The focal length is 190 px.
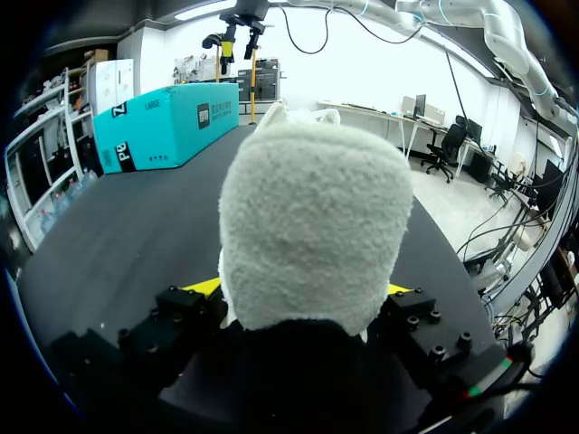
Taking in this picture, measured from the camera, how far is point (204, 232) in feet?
0.57

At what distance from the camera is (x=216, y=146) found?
40.0cm

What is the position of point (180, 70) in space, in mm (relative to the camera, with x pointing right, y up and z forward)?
(-1998, 2498, 2199)

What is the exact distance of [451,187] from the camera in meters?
2.16

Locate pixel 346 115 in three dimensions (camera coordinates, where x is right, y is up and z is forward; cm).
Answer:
(86.1, 157.9, 272.3)

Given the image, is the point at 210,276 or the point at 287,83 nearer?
the point at 210,276

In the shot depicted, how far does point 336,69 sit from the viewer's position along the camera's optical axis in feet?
7.43

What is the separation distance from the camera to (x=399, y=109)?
2.54 m

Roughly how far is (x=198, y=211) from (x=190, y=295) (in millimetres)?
155

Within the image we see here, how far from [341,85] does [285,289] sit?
10.464ft

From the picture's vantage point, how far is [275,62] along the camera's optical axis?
200.6 centimetres

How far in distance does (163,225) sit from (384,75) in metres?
3.45

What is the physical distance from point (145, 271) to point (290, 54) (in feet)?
10.37

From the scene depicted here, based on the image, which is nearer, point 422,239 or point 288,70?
point 422,239

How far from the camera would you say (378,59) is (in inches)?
81.77

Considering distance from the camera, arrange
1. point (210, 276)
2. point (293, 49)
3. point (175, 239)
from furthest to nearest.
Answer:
1. point (293, 49)
2. point (175, 239)
3. point (210, 276)

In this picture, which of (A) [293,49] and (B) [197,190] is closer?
(B) [197,190]

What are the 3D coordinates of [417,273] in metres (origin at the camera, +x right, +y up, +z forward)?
(0.114, -0.056, 0.143)

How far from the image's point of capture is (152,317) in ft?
0.17

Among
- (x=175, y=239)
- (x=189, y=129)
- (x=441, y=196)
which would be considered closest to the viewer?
(x=175, y=239)

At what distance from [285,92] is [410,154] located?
2.42 metres

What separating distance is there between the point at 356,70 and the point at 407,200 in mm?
3269

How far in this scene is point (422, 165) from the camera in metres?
2.65
